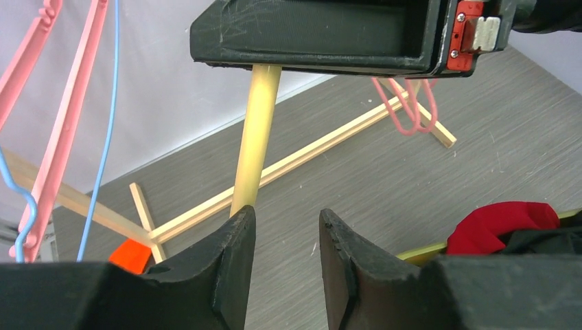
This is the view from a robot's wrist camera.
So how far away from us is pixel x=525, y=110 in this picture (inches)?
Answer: ~24.9 inches
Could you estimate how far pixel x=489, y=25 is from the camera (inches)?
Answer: ~3.3 inches
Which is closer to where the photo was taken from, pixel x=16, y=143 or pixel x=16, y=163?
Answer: pixel x=16, y=163
